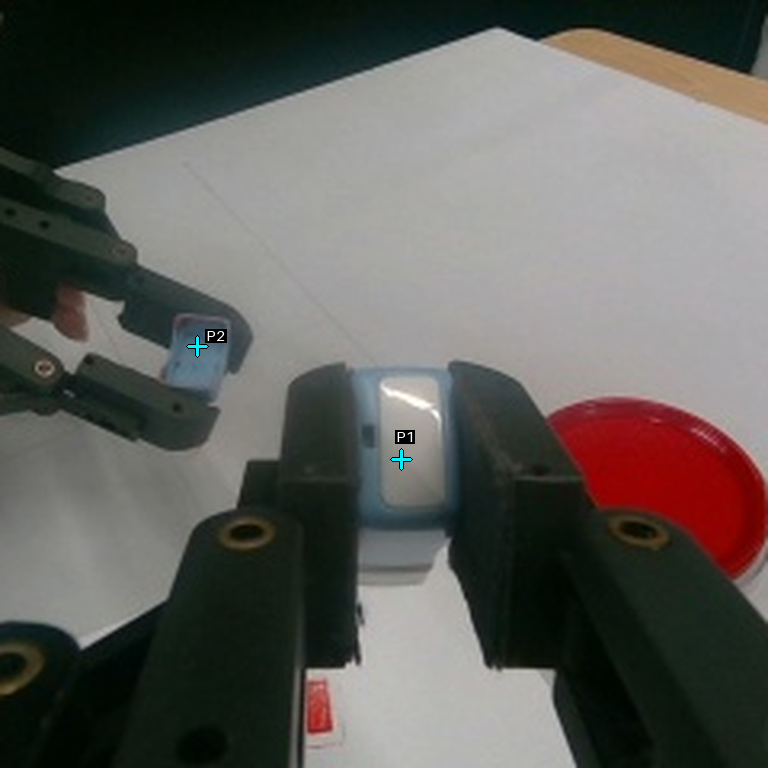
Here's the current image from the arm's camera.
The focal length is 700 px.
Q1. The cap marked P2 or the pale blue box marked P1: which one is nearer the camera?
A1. The pale blue box.

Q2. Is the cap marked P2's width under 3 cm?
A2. Yes.

